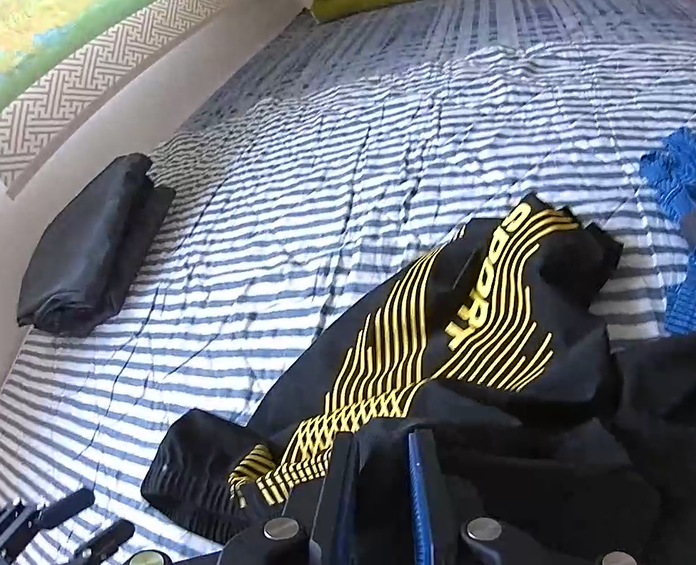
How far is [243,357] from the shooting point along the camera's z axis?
0.40 meters

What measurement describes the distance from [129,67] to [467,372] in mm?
1052

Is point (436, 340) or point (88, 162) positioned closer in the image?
point (436, 340)

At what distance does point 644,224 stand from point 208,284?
459 millimetres

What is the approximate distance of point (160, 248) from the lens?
2.060ft

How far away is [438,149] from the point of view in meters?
0.49

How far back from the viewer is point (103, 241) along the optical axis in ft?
1.84

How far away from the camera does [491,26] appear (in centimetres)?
79.1

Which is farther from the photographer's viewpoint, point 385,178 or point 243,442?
point 385,178

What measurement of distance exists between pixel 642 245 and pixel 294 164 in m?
0.47

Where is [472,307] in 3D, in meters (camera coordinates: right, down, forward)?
(0.094, 0.018, 0.322)

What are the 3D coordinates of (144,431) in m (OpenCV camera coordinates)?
(-0.210, 0.146, 0.392)

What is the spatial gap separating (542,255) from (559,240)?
20mm

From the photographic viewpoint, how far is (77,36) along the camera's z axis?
73.7 centimetres

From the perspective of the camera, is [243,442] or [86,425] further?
[86,425]

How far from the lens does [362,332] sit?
342 mm

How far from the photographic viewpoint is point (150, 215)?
0.67m
